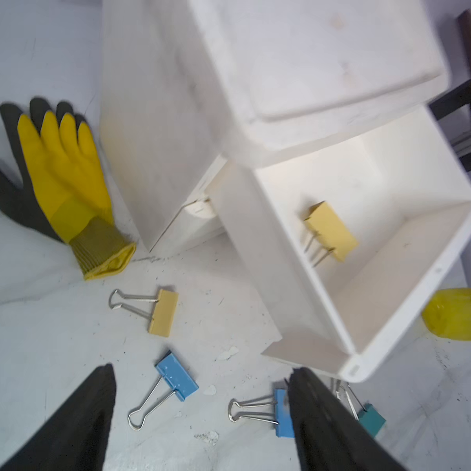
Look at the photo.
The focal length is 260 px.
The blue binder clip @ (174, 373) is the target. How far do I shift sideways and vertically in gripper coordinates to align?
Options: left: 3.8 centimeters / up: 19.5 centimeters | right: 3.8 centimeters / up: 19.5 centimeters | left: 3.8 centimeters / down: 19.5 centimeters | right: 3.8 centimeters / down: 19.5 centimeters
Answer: left: 3.8 centimeters / down: 19.5 centimeters
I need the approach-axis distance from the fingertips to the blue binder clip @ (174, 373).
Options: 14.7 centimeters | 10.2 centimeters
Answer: 14.7 centimeters
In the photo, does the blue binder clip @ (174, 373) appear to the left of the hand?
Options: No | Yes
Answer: Yes
